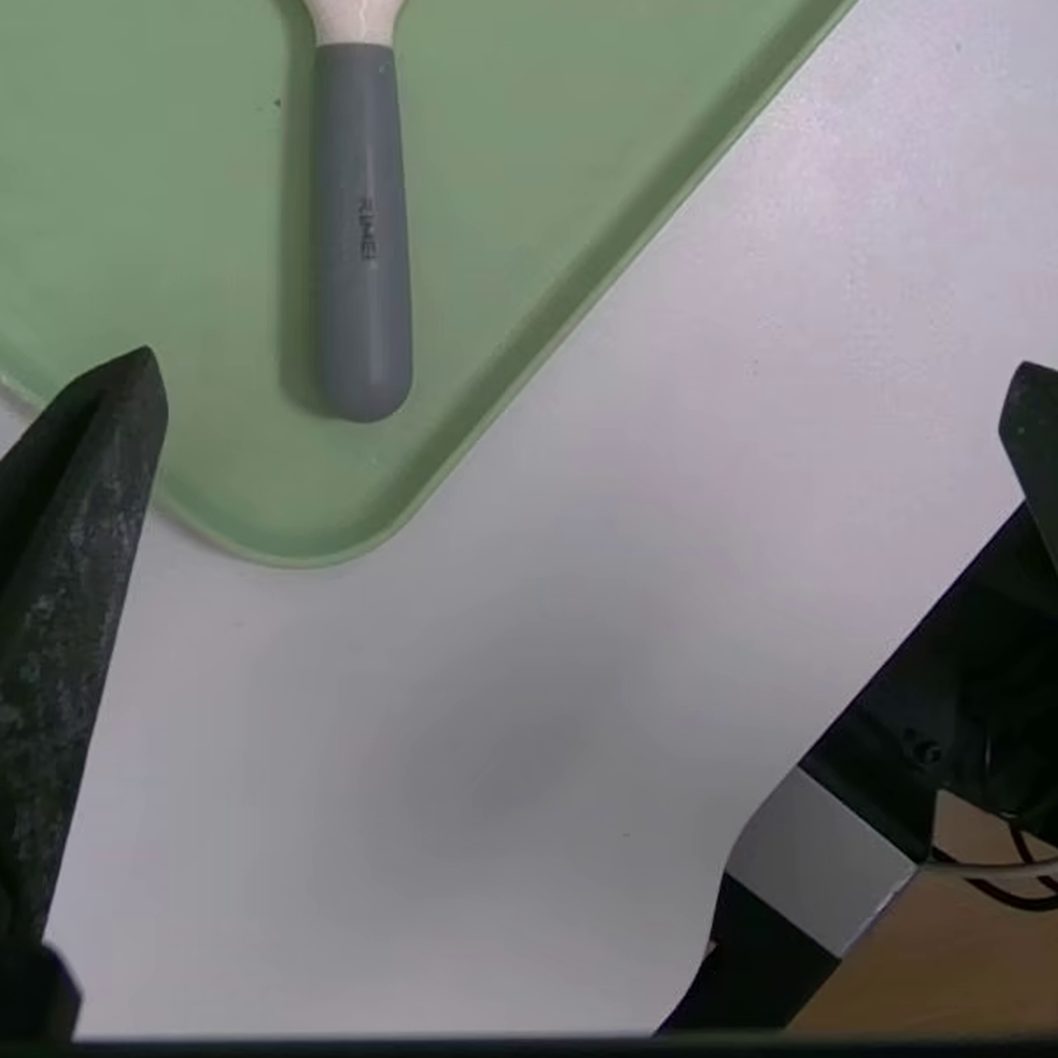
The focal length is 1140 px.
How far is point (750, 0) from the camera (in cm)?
28.3
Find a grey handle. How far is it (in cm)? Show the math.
Pixel: (360, 253)
Edges: (353, 45), (367, 420)
Span in the image = √((367 − 353)² + (420 − 45)²) = 375 px
Physical span ≈ 8.4 cm
Depth = focal length × physical span / span in the image = 1140 × 8.4 / 375 = 25.5 cm
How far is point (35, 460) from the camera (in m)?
0.101
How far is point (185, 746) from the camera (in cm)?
28.9
